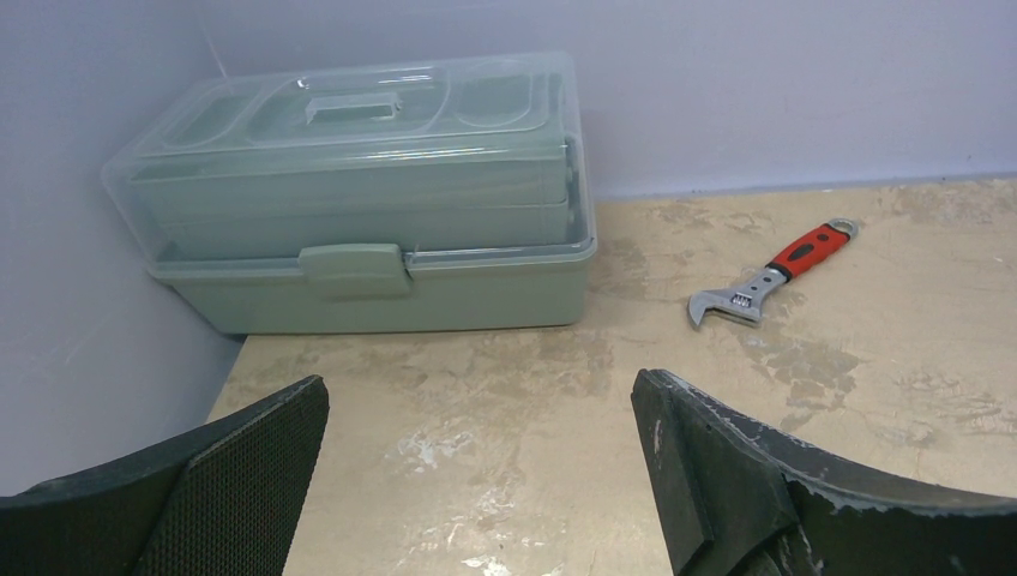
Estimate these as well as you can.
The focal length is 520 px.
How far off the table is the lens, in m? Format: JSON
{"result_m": 0.410}
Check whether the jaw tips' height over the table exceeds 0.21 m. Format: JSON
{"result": true}
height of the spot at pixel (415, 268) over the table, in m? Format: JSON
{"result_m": 0.110}
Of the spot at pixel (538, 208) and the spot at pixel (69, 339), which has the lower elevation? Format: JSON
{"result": "spot at pixel (69, 339)"}
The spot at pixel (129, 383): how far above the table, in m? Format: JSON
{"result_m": 0.062}
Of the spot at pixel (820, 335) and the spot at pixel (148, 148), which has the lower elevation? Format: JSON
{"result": "spot at pixel (820, 335)"}
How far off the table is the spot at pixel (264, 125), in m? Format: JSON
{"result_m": 0.210}
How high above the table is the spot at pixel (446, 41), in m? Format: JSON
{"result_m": 0.203}
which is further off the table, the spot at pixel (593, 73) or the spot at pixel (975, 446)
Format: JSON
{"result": "spot at pixel (593, 73)"}
